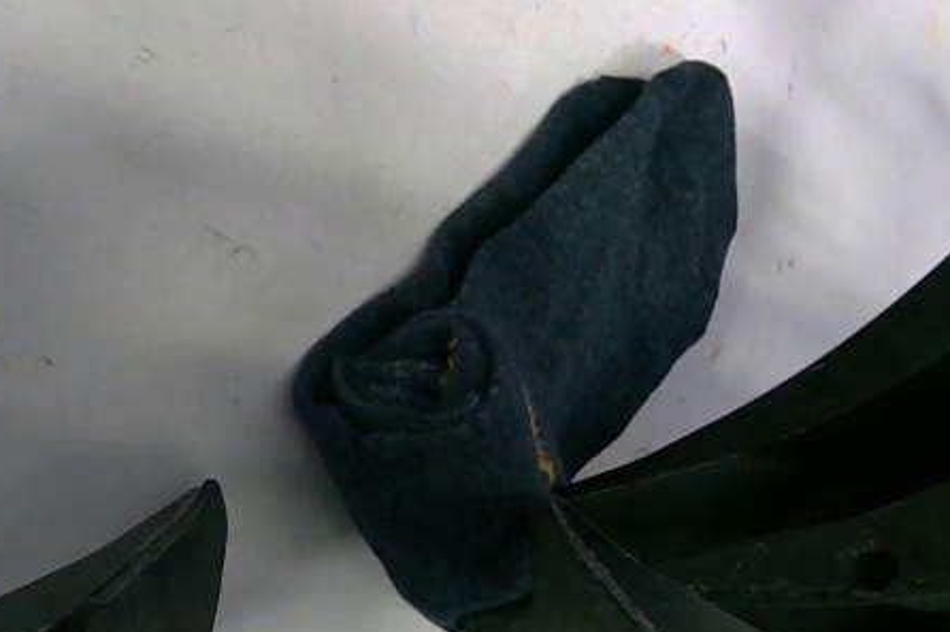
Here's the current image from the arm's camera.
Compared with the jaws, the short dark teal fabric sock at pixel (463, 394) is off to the right.
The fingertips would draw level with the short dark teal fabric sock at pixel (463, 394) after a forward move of 20 millimeters.
